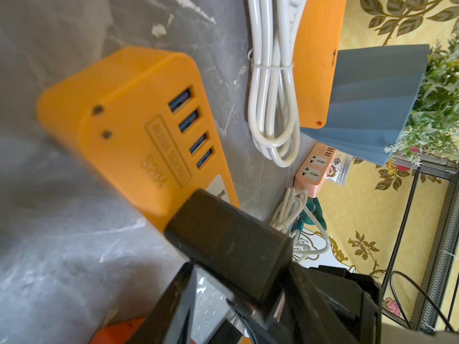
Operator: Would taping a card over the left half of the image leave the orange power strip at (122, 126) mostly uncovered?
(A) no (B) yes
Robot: (A) no
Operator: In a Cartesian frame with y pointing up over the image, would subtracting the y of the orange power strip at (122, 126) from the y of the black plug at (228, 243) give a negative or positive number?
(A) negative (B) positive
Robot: (A) negative
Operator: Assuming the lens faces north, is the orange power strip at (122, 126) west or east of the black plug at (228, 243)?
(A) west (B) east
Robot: (A) west
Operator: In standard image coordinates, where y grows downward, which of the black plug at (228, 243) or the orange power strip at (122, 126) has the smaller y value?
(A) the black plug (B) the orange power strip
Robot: (B) the orange power strip
